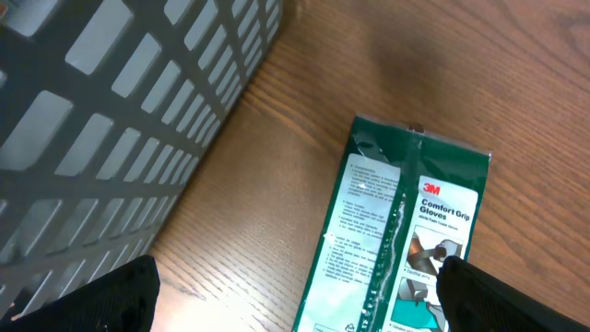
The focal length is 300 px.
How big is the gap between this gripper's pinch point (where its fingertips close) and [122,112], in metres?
0.10

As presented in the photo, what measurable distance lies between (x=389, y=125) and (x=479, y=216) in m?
0.12

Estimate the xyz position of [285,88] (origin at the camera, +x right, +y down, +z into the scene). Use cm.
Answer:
(-1.3, -8.0, 31.0)

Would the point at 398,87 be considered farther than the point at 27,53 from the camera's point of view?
Yes

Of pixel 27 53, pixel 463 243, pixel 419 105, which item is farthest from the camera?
pixel 419 105

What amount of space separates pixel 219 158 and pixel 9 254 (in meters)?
0.20

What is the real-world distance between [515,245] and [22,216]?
0.36 meters

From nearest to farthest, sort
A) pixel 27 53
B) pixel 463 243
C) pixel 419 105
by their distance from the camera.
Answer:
pixel 27 53, pixel 463 243, pixel 419 105

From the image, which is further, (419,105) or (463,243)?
(419,105)

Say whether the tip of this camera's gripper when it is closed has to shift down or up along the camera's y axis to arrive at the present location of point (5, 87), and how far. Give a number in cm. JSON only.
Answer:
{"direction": "up", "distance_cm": 5.5}

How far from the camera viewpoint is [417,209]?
276 mm

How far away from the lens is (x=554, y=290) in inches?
10.99

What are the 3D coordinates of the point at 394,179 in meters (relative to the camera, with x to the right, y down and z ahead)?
(0.091, 0.012, 0.283)

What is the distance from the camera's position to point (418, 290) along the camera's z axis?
26.3cm

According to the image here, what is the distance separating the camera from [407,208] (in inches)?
10.89

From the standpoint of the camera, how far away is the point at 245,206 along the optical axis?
294 millimetres

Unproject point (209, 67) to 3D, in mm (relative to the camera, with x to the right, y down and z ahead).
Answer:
(-55, -61, 186)

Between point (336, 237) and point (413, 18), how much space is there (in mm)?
245

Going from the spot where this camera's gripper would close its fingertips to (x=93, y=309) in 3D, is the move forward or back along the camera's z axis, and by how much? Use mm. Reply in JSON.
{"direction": "back", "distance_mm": 29}

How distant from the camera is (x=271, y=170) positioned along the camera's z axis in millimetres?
299

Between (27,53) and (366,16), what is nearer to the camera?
(27,53)

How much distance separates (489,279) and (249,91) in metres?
0.28

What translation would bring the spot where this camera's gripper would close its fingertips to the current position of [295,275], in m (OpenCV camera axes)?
(-0.001, 0.070, 0.189)

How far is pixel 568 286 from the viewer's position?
279 mm

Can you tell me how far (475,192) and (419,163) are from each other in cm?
5.9

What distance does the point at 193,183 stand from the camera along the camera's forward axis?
0.30m

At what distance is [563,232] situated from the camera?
0.939 feet
